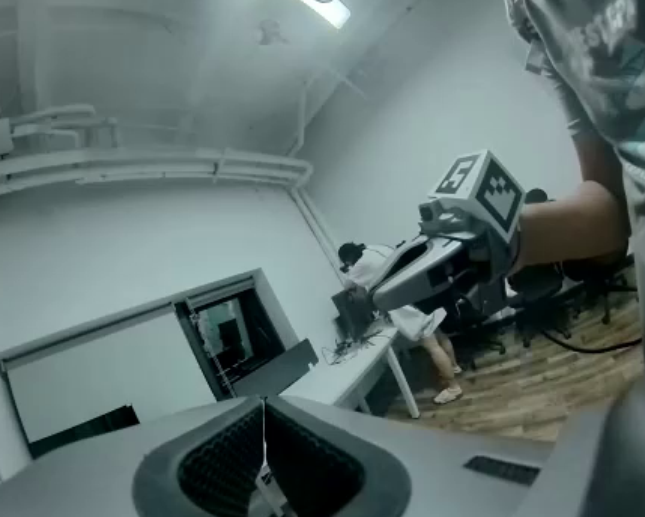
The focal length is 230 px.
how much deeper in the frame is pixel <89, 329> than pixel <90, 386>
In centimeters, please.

My estimate is 15.1 cm.

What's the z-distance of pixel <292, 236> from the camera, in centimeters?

Looks like 264.2 cm.

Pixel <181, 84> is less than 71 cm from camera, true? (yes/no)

no

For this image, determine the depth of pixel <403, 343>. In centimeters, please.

About 278.1 cm from the camera.

